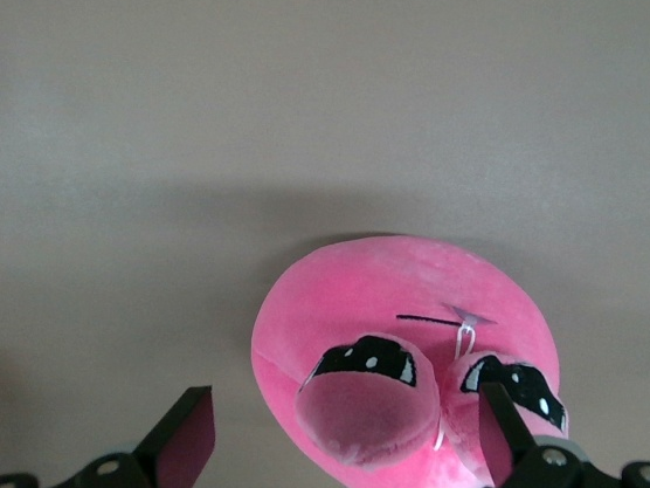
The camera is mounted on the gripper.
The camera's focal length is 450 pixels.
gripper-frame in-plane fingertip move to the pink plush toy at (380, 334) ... Right by 13 millimetres, up by 1 millimetre
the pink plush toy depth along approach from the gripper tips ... 58 millimetres
